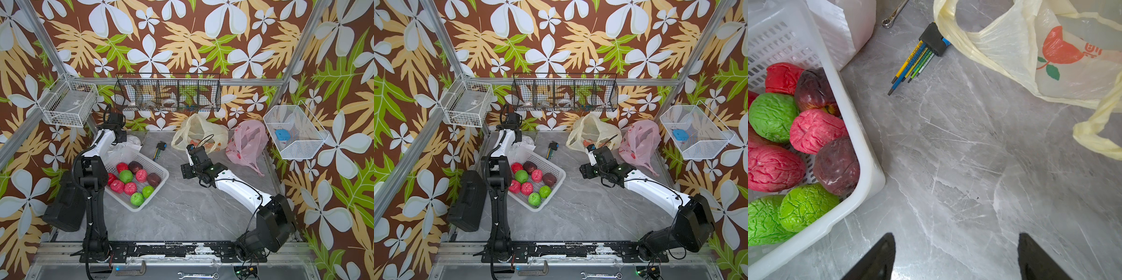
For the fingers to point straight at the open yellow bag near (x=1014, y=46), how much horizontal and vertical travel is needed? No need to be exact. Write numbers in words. Right seven centimetres, up ten centimetres.
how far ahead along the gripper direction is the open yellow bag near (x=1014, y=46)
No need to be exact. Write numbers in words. Sixteen centimetres.
